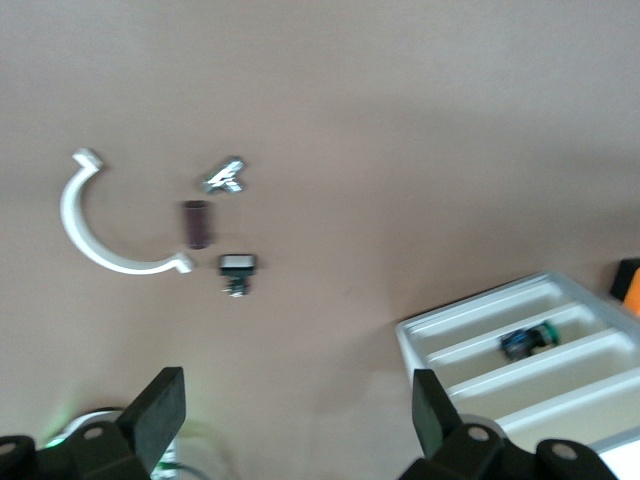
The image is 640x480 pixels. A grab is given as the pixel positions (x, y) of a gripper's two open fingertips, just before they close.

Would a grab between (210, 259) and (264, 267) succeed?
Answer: Yes

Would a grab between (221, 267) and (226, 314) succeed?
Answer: No

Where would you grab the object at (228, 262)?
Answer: [[214, 272], [262, 268]]

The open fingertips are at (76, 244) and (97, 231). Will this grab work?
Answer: Yes

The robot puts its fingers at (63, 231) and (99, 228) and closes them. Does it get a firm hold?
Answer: Yes

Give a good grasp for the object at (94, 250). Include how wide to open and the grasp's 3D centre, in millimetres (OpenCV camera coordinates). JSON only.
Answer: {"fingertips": [[70, 238], [94, 224]], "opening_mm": 39, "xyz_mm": [-318, -17, 509]}

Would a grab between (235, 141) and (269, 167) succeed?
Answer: No

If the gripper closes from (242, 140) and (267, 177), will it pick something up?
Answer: No

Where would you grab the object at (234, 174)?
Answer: [[213, 161], [241, 195]]

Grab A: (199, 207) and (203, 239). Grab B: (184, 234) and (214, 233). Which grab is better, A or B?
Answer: B

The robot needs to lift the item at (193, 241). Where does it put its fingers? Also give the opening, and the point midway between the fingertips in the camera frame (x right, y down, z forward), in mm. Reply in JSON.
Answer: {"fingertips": [[180, 224], [216, 222]], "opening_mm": 47, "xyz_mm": [-170, -28, 527]}

